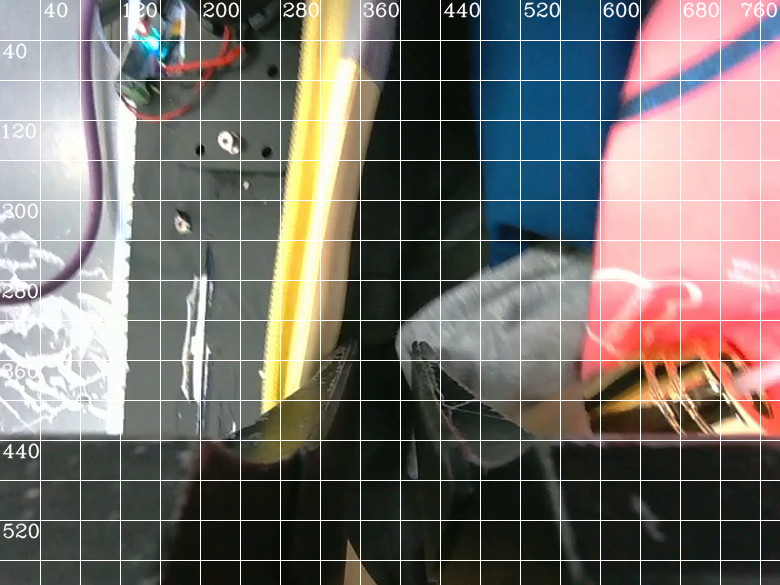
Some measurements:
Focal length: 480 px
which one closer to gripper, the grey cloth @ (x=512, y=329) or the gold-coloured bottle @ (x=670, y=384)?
the grey cloth

